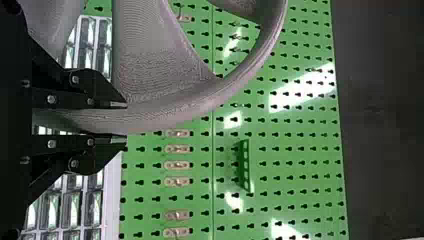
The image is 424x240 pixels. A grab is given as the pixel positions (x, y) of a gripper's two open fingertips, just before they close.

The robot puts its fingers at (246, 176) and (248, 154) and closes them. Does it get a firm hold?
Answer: No

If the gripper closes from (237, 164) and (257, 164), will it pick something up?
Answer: Yes

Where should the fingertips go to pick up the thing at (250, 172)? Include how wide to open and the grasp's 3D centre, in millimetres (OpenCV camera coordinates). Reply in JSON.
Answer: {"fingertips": [[236, 166], [257, 163]], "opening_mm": 69, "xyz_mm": [108, 136, 680]}

